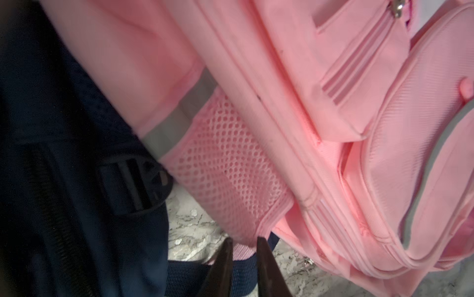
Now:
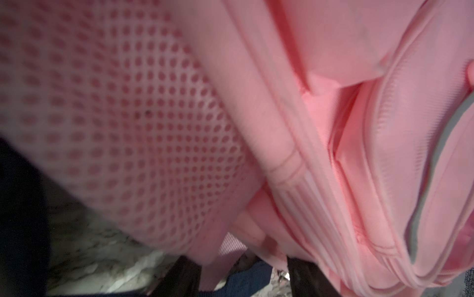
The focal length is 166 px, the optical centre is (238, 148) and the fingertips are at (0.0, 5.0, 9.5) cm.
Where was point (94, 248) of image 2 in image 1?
[179, 228]
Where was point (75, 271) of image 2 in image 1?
[170, 242]
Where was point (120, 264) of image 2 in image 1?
[194, 239]
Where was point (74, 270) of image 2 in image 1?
[169, 242]
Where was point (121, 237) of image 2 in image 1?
[195, 221]
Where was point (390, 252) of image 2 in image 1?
[386, 241]
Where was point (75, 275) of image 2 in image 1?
[169, 245]
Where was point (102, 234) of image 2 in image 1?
[184, 218]
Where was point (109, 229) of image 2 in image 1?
[188, 215]
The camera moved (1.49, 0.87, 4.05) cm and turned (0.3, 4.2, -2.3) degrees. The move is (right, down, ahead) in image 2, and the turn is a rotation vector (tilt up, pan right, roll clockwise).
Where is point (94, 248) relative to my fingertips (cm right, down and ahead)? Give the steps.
In image 1: (179, 228)
Lens distortion: small
With the camera's turn undone = (179, 228) rotated by (-0.3, -4.2, 2.3) degrees = (161, 229)
Disparity in x = 161 - 94 = 67 px
Pixels from centre = 161 - 238 = -77 px
Depth = (focal length * move right - pixels from centre * move ahead) / disparity = (166 * 1.49 - (-77) * 4.05) / 67 = (247.34 - (-311.85)) / 67 = 559.19 / 67 = 8.3 cm
Right of the camera: about -7.3 cm
Down from the camera: about 4.7 cm
From the fingertips = (right, down, depth) - fingertips = (-7.3, 4.7, 8.3) - (0.0, 5.0, 9.5) = (-7.3, -0.3, -1.2) cm
Between the fingers? no
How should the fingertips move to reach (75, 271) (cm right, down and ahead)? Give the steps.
In image 1: (170, 242)
Lens distortion: small
With the camera's turn undone = (170, 242) rotated by (-0.3, -4.2, 2.3) degrees = (151, 243)
Disparity in x = 151 - 75 = 76 px
Pixels from centre = 151 - 238 = -87 px
Depth = (focal length * move right - pixels from centre * move ahead) / disparity = (166 * 1.49 - (-87) * 4.05) / 76 = (247.34 - (-352.35)) / 76 = 599.69 / 76 = 7.9 cm
Right of the camera: about -7.8 cm
Down from the camera: about 5.5 cm
From the fingertips = (right, down, depth) - fingertips = (-7.8, 5.5, 7.9) - (0.0, 5.0, 9.5) = (-7.8, 0.5, -1.6) cm
Between the fingers? no
